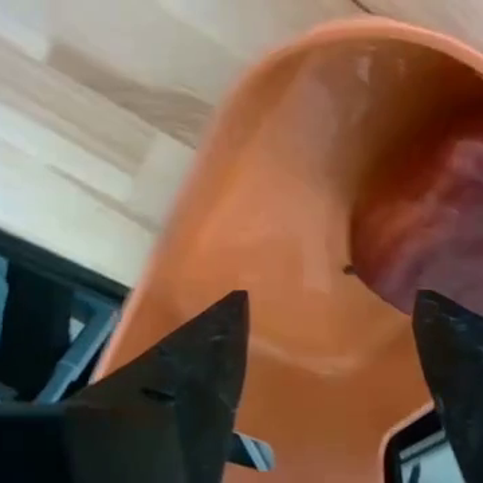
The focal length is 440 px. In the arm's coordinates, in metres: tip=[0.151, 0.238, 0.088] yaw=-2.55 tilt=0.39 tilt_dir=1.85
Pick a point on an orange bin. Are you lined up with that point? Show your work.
Orange bin: at (346, 89)
Where the gripper would land: (357, 150)
Offset right in the picture ~ -0.006 m
Offset up in the picture ~ 0.023 m
Picture right, in the arm's axes = (cos(yaw), sin(yaw)) = (cos(-2.55), sin(-2.55)) = (-0.830, -0.558)
Picture up, in the arm's axes = (-sin(yaw), cos(yaw)) = (0.558, -0.830)
Move = offset right * picture right + offset up * picture up = -0.006 * (-0.830, -0.558) + 0.023 * (0.558, -0.830) = (0.018, -0.016) m
Target = tip + move = (0.151, 0.238) + (0.018, -0.016) = (0.169, 0.222) m
Distance to move = sqrt(0.018**2 + (-0.016)**2) = 0.024 m
Lined up (within 0.02 m)? 0.024 >= 0.02, so no
